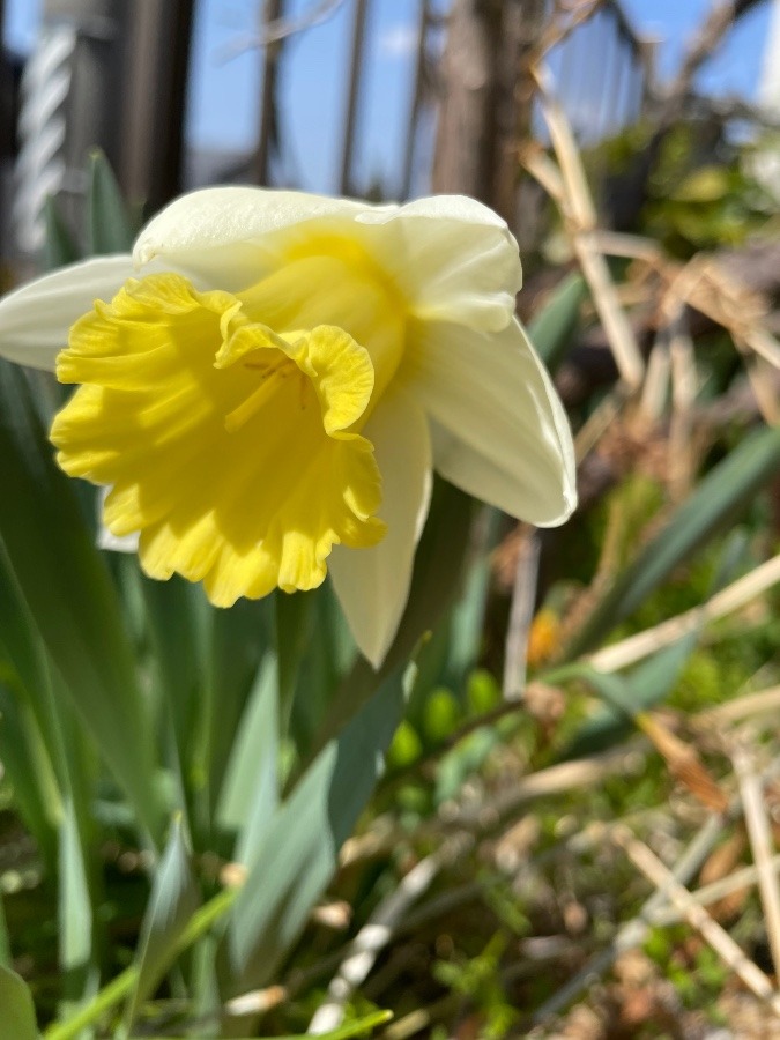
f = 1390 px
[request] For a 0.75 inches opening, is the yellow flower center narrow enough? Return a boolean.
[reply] False
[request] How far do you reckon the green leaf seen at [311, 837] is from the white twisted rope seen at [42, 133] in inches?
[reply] 17.6 inches
